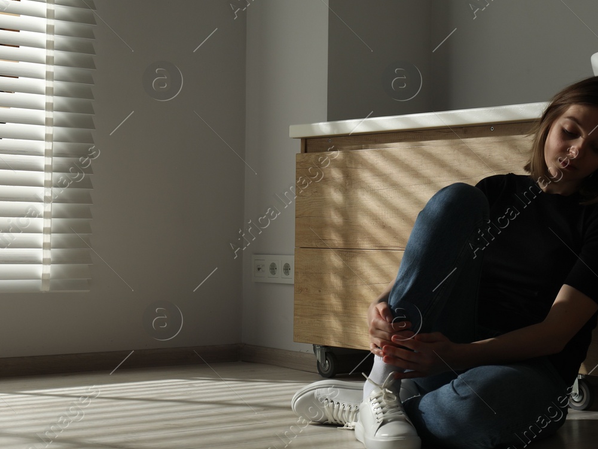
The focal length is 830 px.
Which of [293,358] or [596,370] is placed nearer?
[596,370]

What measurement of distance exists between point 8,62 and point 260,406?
1.25 meters

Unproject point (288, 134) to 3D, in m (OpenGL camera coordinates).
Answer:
(-0.03, 0.29, -2.64)

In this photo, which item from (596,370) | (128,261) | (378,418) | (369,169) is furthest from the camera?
(128,261)

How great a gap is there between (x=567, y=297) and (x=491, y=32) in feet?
4.40

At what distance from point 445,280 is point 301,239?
2.98 ft

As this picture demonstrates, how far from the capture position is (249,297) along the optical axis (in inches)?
109

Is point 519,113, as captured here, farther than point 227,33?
No

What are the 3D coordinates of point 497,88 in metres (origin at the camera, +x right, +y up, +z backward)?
(0.61, 0.42, -2.55)

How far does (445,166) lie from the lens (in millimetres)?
1961

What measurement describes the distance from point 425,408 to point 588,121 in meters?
0.61

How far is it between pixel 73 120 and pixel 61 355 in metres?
0.69

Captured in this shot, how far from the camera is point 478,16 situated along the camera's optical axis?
2619 mm

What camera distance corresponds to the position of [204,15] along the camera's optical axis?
271 centimetres

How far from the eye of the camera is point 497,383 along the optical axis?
1347mm

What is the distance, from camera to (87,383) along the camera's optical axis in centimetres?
219

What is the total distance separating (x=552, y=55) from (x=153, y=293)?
1.39 meters

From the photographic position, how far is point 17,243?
2.35 m

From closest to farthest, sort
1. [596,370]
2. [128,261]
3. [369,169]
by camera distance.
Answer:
[596,370]
[369,169]
[128,261]

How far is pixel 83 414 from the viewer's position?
68.5 inches

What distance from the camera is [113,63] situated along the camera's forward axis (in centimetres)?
251

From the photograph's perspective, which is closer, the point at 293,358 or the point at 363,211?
the point at 363,211

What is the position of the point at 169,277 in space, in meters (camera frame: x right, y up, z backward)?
(-0.41, -0.17, -2.62)
